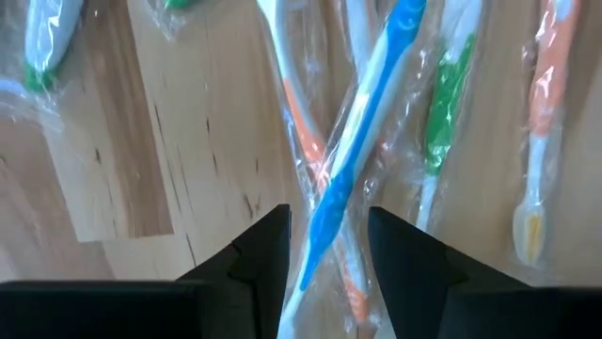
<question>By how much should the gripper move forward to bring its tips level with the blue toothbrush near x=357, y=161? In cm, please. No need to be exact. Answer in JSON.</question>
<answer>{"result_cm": 2}</answer>
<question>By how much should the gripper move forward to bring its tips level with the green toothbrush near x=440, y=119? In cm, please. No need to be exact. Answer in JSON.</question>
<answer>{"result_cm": 4}</answer>
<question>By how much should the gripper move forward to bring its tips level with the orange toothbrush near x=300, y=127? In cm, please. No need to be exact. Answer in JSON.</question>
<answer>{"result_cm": 3}</answer>
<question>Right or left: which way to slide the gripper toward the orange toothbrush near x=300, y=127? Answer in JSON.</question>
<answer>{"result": "left"}</answer>
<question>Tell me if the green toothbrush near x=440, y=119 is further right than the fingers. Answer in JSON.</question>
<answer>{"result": true}</answer>
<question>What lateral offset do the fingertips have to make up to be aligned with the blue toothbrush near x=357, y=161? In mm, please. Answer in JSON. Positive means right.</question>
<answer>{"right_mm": 12}</answer>
